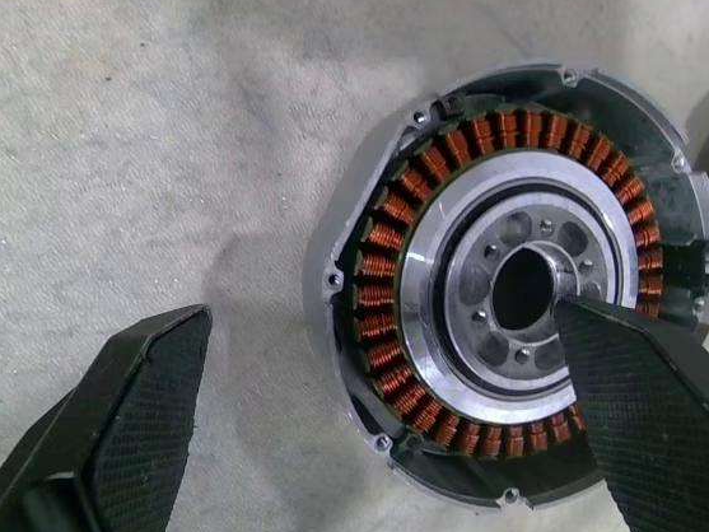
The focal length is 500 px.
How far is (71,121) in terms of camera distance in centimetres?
9.9

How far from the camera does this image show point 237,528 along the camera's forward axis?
0.396 feet

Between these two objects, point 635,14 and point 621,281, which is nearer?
point 621,281

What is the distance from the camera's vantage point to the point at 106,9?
99 mm

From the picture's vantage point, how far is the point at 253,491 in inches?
4.76

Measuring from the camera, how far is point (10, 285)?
0.10 metres

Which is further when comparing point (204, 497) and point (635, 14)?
point (635, 14)

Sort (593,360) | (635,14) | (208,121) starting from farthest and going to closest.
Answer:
(635,14)
(208,121)
(593,360)

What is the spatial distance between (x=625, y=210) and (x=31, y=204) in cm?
13.5

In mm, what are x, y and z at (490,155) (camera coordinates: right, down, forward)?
(28, -23, 104)

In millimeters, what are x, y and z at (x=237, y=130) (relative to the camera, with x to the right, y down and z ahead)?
(-26, -30, 111)

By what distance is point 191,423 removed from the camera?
0.289 ft

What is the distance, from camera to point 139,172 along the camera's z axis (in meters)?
0.10

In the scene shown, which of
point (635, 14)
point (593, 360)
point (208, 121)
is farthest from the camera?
point (635, 14)

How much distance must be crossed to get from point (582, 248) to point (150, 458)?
9.8 centimetres

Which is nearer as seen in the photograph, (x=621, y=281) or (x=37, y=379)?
(x=37, y=379)

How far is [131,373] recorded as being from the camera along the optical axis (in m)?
0.07

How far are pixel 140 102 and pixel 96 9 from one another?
0.064 feet

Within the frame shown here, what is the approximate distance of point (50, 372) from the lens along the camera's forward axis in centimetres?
10.1

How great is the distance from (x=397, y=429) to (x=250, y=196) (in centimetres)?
6.3

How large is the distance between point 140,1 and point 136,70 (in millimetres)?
14

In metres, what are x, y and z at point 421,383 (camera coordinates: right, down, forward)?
(0.015, 0.025, 0.107)

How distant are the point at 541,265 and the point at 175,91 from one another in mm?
89
